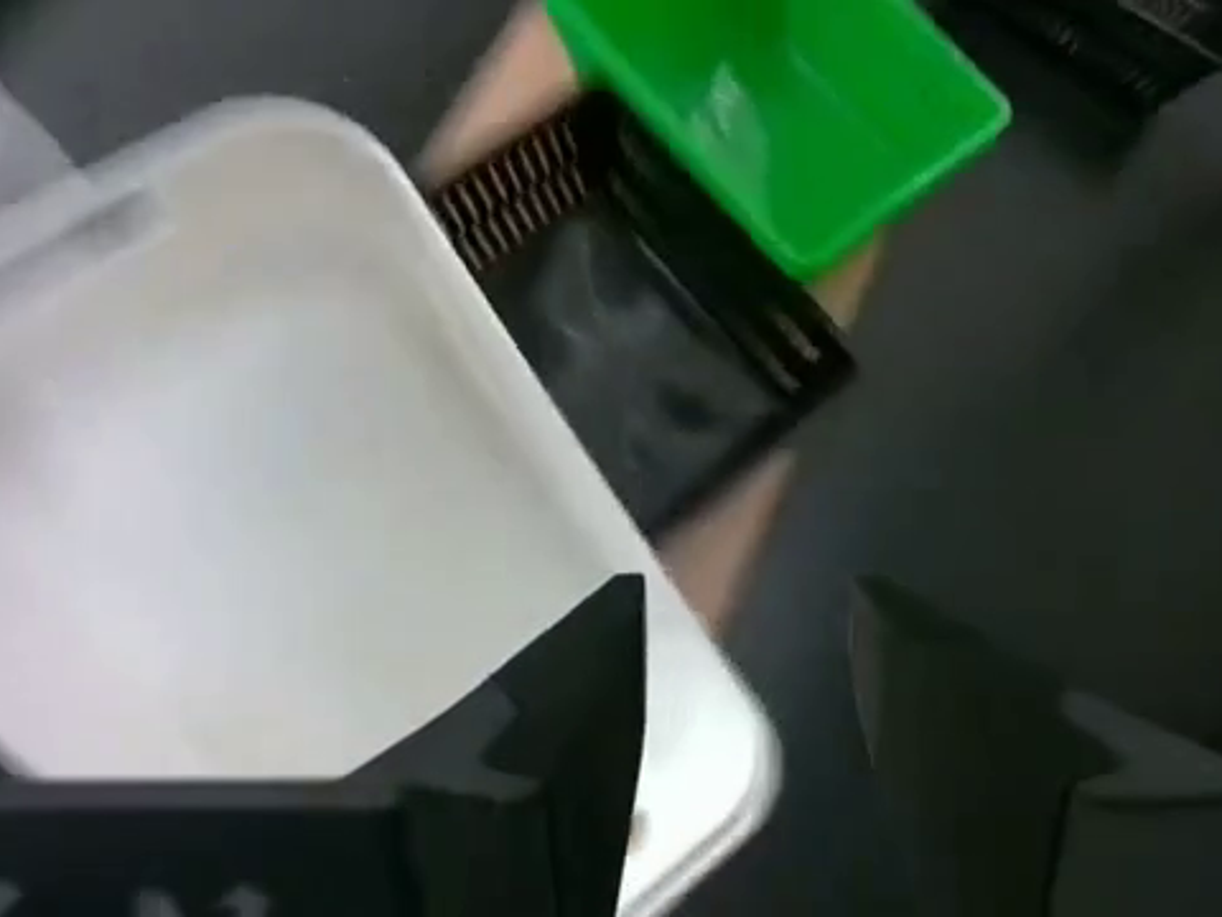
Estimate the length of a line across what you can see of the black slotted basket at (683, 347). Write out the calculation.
True size ≈ 15.2 cm
Opposite edges: (533, 130), (757, 455)
Size in pixels = √((757 - 533)² + (455 - 130)²) = 395 px
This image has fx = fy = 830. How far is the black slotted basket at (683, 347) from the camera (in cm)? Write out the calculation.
Depth = focal length × true size / size in pixels = 830 × 15.2 / 395 = 31.9 cm
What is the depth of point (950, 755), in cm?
7.6
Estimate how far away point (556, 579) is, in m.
0.261
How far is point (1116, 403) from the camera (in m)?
0.409
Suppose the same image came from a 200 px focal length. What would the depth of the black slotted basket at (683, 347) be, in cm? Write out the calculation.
Depth = focal length × true size / size in pixels = 200 × 15.2 / 395 = 7.7 cm
